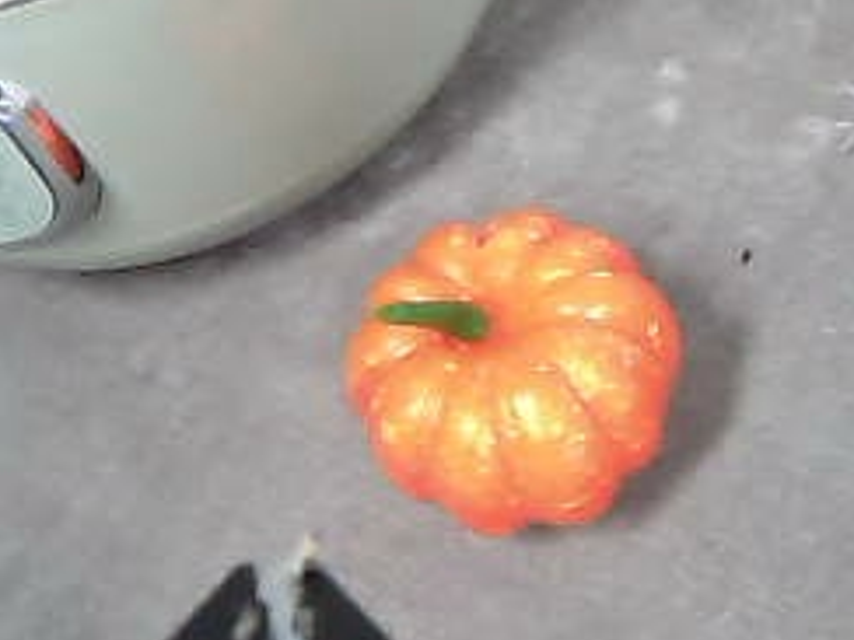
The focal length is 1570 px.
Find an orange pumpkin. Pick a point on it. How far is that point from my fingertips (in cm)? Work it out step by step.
Where the fingertips would meet: pixel (275, 603), depth ≈ 13.4 cm
Orange pumpkin: pixel (516, 354), depth ≈ 38.1 cm
Ahead = object depth − fingertip depth = 38.1 − 13.4 = 24.7 cm
Right of the fingertips ≈ 5.8 cm
Down from the fingertips ≈ -1.2 cm
Distance = √(ahead² + right² + down²) = √(24.7² + 5.8² + (-1.2)²) = 25.4 cm
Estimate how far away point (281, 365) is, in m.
0.460
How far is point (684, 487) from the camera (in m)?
0.406
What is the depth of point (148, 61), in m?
0.391
